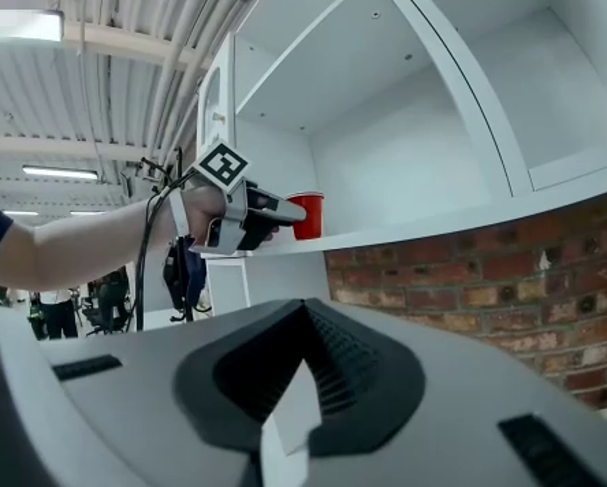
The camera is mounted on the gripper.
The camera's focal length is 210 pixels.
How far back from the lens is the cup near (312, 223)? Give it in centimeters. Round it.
36 cm from the camera.

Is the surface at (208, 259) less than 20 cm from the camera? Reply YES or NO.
NO

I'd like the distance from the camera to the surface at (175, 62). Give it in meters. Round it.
0.91 m from the camera.

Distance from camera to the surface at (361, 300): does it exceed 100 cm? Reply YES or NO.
NO

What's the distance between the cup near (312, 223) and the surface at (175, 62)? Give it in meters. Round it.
About 1.53 m apart.

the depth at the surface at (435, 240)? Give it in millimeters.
The depth is 426 mm.

